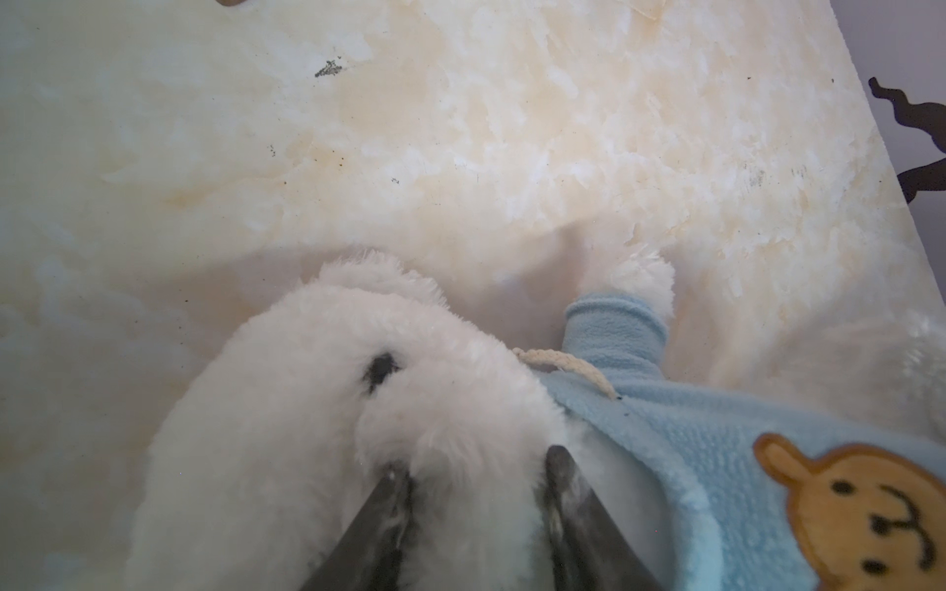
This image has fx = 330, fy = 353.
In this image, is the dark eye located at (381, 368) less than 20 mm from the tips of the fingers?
No

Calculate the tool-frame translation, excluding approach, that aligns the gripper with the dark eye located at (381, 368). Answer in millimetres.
You'd move 26 mm left and 26 mm up.

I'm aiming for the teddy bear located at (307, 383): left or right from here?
It's left for the teddy bear located at (307, 383).

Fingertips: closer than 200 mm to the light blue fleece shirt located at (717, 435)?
Yes

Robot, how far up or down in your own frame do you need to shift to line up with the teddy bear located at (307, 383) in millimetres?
26 mm up in the tool frame.

